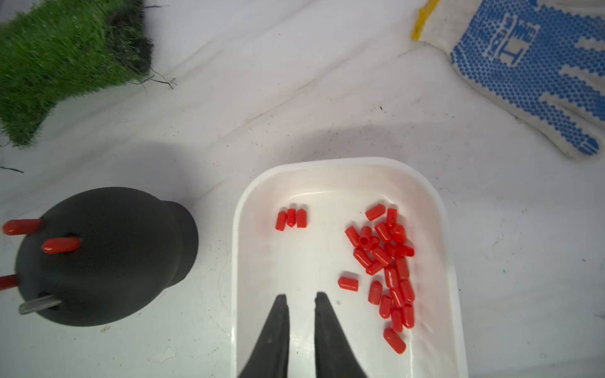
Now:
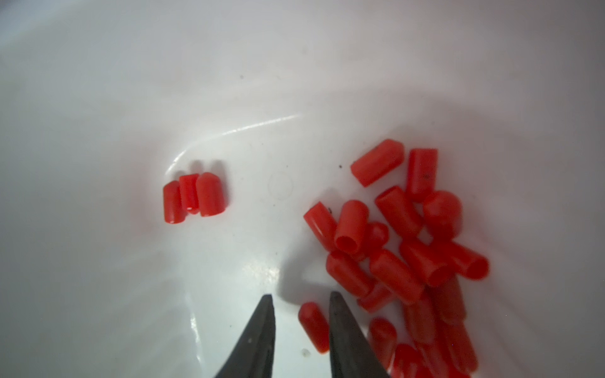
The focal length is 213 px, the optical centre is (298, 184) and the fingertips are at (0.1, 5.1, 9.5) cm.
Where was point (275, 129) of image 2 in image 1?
[331, 194]
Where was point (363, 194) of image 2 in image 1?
[370, 224]
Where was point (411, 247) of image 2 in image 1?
[388, 246]
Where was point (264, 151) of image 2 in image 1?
[326, 202]
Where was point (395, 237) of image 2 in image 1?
[382, 241]
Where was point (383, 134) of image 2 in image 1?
[377, 202]
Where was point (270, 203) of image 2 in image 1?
[328, 225]
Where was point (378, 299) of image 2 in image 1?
[374, 268]
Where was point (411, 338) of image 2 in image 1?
[388, 286]
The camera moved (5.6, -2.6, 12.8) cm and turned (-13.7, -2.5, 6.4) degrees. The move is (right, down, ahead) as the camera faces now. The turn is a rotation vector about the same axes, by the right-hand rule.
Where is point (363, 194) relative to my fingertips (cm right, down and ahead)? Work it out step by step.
Match in image 1: (370, 224)
Lens distortion: small, but non-square pixels can throw off triangulation
Estimated depth ≈ 8.7 cm
Right of the camera = (x − centre x) × depth / focal length = (363 − 298) × 8.7 / 213 = 2.7 cm
Down from the camera = (y − centre y) × depth / focal length = (194 − 184) × 8.7 / 213 = 0.4 cm
Offset = (right, down, depth) − fingertips = (2.7, 0.4, 8.7) − (0.1, 5.1, 9.5) = (2.6, -4.7, -0.8) cm
Is that point where the fingertips would close? no
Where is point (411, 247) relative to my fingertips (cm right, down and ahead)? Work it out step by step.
Match in image 1: (388, 246)
Lens distortion: small, but non-square pixels can throw off triangulation
Estimated depth ≈ 7.7 cm
Right of the camera ≈ 4.1 cm
Down from the camera ≈ 2.1 cm
Offset = (right, down, depth) − fingertips = (4.1, 2.1, 7.7) − (0.1, 5.1, 9.5) = (4.0, -3.0, -1.8) cm
Is that point where the fingertips would close? no
